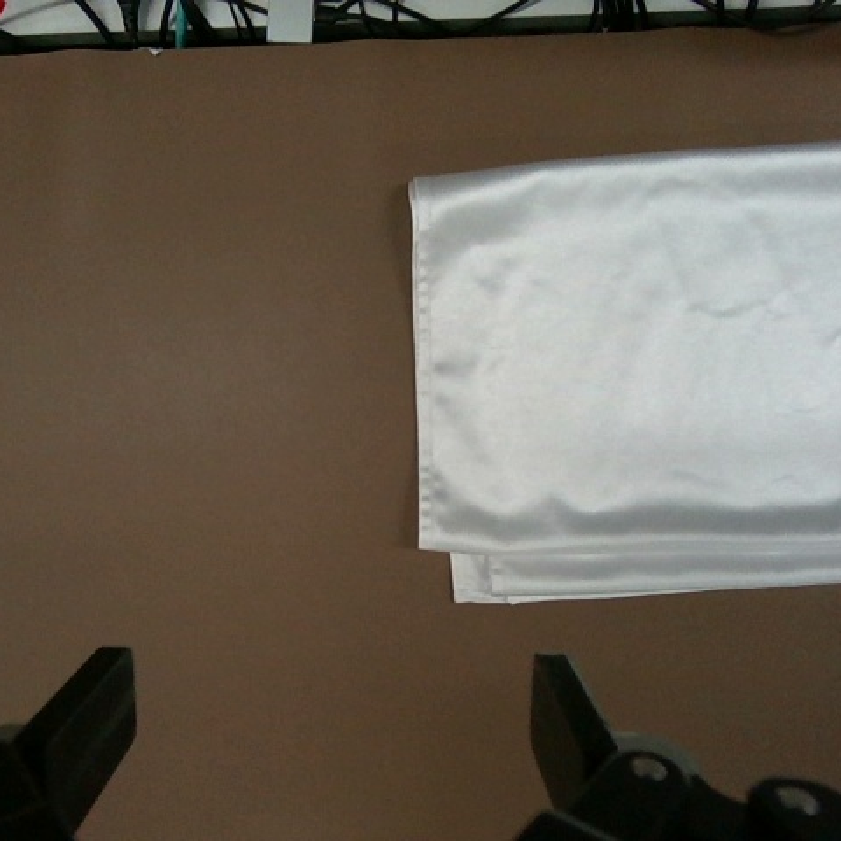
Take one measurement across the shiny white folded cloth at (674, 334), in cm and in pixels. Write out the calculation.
True size ≈ 35.8 cm
Edges: (664, 154), (690, 592)
Apparent size = √((690 - 664)² + (592 - 154)²) = 439 px
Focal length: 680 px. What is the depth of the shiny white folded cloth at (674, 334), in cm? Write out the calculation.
Distance = focal length · true size / apparent size = 680 · 35.8 / 439 = 55.5 cm
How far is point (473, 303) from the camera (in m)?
0.56
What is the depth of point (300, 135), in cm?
57.7
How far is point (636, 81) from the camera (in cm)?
56.0
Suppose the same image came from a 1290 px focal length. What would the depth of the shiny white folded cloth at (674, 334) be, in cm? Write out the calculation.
Distance = focal length · true size / apparent size = 1290 · 35.8 / 439 = 105.2 cm
